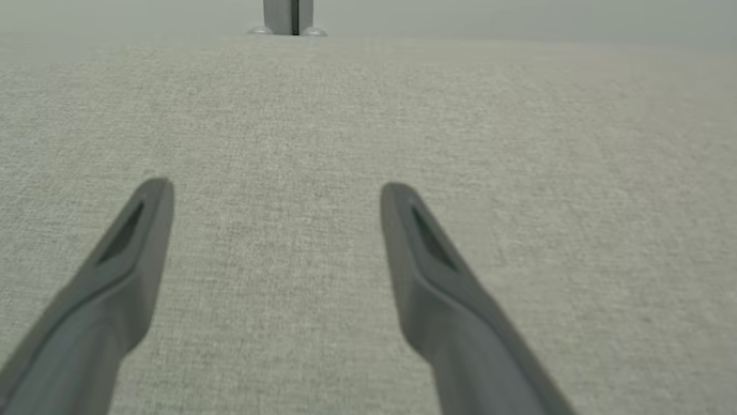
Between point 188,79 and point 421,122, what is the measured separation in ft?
0.460

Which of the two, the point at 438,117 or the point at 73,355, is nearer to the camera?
the point at 73,355

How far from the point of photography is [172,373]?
0.526 ft

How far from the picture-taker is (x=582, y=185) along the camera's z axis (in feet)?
0.812

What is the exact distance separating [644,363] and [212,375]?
136 millimetres

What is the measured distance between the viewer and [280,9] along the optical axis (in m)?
0.638

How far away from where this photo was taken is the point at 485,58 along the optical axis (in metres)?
0.356

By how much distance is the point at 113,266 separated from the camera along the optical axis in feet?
0.258

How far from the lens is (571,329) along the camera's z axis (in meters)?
0.189

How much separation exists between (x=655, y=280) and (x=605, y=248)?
0.019 metres

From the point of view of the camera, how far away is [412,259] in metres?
0.089

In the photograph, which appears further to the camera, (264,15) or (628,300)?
(264,15)

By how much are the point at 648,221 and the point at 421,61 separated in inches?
6.56

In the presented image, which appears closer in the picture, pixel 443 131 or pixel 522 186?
pixel 522 186

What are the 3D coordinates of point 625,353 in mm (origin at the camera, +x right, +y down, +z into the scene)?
(81, 46, 185)

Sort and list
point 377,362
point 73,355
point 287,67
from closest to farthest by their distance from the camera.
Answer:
point 73,355 → point 377,362 → point 287,67

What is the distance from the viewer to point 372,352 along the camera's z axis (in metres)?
0.174

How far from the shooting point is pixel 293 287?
0.618ft

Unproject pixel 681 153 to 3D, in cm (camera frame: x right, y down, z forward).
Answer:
(14.9, -2.7, 27.4)

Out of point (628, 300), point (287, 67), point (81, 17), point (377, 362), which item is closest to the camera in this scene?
point (377, 362)

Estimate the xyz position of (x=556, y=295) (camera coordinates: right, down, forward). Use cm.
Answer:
(6.5, 3.0, 19.9)

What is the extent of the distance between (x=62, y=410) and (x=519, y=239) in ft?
0.606

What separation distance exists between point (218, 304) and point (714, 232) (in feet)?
0.650
